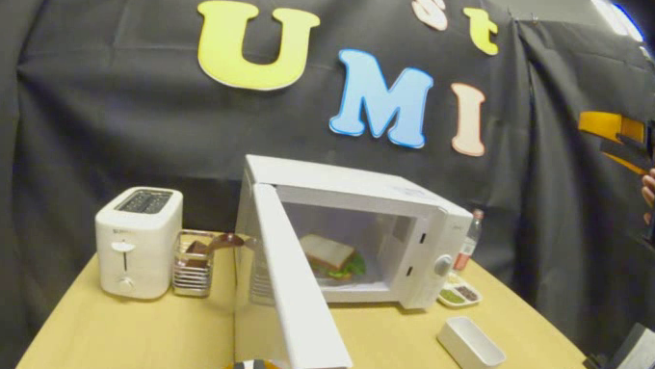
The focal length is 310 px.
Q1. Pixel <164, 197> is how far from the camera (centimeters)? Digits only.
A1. 57.0

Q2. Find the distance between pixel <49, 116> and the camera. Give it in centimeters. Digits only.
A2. 54.6

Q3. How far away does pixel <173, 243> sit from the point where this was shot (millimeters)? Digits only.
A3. 522

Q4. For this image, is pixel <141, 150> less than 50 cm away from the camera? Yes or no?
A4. No

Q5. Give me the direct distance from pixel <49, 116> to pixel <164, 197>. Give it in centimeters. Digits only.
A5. 45.3

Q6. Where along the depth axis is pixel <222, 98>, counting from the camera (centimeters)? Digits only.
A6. 76.7

